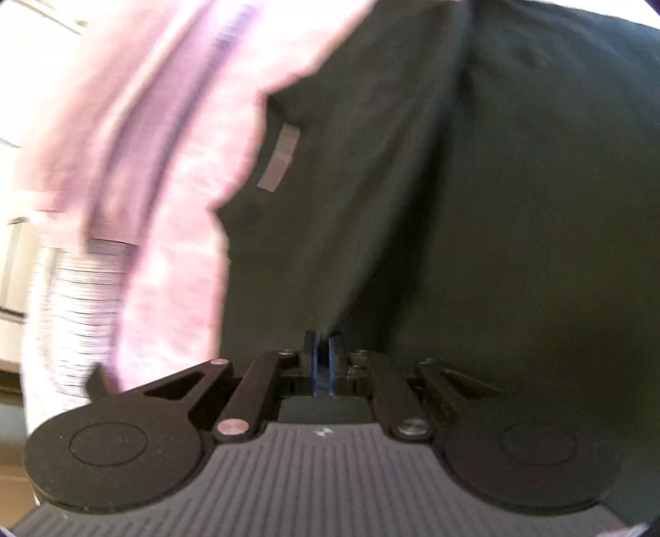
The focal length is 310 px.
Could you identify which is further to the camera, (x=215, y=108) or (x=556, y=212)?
(x=215, y=108)

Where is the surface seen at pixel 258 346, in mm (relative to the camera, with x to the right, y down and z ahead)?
(-55, 60, 243)

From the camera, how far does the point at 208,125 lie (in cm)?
39.0

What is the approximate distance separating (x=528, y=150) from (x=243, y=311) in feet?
0.851

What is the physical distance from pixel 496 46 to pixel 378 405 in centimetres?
28.4

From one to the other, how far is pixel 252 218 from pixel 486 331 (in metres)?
0.225

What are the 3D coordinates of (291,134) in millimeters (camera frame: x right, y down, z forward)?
(-35, -138, 286)

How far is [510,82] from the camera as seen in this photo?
171 mm

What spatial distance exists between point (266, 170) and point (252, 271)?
0.104m

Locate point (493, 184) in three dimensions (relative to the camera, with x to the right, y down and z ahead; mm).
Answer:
(107, -57, 171)

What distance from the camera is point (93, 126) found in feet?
1.181

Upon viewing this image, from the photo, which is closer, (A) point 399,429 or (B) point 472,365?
(A) point 399,429

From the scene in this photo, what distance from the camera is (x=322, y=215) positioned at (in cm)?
23.8

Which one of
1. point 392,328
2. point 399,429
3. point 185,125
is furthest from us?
point 185,125

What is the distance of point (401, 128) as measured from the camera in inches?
8.42

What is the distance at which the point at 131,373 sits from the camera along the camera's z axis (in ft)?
1.221

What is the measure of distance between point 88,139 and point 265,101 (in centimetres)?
32.3

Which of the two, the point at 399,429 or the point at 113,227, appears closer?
the point at 399,429

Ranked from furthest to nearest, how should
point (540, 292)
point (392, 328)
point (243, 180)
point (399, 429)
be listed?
point (243, 180) > point (392, 328) > point (540, 292) > point (399, 429)

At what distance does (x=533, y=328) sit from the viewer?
0.144 m

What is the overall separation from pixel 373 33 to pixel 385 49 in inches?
1.60

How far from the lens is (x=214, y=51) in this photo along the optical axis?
1.531 ft

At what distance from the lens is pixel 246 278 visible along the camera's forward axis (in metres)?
0.273
